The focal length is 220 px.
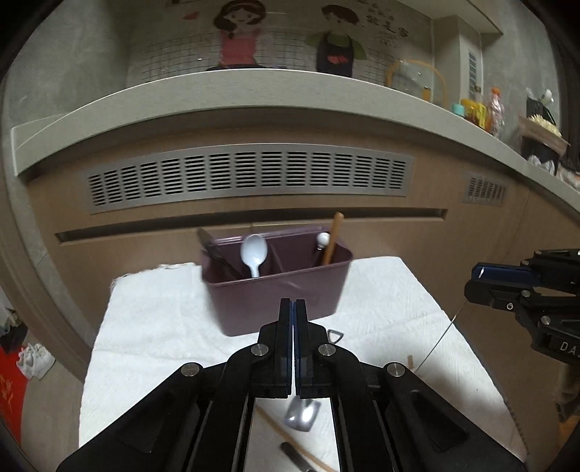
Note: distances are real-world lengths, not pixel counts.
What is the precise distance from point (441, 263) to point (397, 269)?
236mm

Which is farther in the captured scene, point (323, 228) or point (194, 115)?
point (323, 228)

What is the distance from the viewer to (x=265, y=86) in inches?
8.99

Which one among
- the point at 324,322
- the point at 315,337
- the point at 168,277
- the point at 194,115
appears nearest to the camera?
the point at 315,337

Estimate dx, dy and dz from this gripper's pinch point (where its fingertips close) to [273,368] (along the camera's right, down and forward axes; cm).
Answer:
(-0.7, 1.3, -5.3)

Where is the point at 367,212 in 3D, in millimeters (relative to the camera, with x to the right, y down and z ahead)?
(144, -62, 401)

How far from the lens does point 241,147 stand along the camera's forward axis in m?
0.288

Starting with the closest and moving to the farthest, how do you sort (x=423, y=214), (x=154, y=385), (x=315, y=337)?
(x=315, y=337), (x=154, y=385), (x=423, y=214)

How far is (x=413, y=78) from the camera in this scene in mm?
701

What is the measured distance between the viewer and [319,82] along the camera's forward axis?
23.5 cm

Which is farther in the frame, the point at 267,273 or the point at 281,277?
the point at 267,273

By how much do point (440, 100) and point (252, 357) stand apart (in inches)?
47.30

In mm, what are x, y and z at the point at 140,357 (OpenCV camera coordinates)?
(-208, 155, 226)

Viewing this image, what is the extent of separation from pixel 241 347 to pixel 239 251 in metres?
0.130

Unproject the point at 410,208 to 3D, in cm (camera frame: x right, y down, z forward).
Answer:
(24.8, -7.7, 41.3)

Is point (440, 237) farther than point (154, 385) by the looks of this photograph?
Yes

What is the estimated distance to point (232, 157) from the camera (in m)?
0.294

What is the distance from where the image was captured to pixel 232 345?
27.1 cm

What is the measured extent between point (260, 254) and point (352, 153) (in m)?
0.211

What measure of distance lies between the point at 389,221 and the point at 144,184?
0.442 meters

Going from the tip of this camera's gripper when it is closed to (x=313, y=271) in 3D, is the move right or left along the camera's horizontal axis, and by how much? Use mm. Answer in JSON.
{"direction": "right", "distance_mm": 27}

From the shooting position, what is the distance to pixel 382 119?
0.298 metres

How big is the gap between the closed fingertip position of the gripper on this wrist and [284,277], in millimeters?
118

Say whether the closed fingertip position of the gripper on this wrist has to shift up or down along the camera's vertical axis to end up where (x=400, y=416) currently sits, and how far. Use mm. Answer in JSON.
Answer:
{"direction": "down", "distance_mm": 18}

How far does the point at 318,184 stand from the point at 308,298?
0.176 meters

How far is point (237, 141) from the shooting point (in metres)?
0.283

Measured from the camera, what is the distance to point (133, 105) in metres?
0.195
